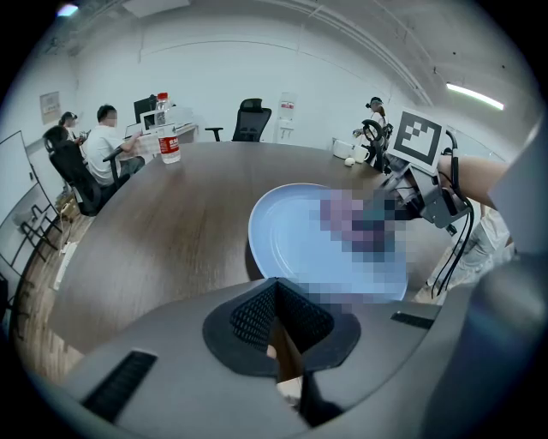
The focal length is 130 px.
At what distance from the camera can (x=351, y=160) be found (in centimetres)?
58.6

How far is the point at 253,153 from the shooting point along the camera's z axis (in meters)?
0.491

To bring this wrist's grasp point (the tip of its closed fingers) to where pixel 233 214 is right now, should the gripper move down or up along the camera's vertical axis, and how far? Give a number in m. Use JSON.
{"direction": "up", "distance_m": 0.058}

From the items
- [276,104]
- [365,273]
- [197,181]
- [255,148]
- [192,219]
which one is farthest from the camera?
[276,104]

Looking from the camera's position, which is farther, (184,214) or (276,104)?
(276,104)

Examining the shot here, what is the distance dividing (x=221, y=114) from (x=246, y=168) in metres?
2.526

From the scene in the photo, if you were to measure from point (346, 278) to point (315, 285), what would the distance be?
1.79 inches

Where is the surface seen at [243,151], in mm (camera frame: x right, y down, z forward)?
(-137, -274, 497)

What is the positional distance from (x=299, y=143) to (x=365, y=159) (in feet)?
6.716

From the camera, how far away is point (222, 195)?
0.851 ft

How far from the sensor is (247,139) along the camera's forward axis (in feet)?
4.610

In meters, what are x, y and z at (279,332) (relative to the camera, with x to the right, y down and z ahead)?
(0.003, 0.130, 0.118)

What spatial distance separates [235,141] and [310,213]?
61.1cm

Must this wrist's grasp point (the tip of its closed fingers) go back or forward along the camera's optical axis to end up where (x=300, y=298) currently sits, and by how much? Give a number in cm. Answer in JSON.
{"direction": "back", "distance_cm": 3.3}

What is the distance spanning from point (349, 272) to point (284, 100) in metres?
2.882

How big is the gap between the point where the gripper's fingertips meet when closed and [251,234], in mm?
67

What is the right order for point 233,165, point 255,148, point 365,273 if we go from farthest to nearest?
point 255,148, point 233,165, point 365,273

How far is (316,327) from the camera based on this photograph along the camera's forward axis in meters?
0.064

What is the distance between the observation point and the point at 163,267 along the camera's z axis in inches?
5.21

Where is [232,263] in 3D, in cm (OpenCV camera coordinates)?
(-5.7, 6.0, 15.7)

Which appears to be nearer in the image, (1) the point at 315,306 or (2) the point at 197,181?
(1) the point at 315,306

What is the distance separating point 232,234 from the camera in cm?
19.1

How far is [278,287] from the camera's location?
0.097m

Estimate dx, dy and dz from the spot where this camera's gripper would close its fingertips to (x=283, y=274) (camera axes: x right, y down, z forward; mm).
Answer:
(1, 14, 34)

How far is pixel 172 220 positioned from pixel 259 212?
15.5 cm

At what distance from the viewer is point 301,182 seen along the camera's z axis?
0.353m

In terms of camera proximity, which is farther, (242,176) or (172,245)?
(242,176)
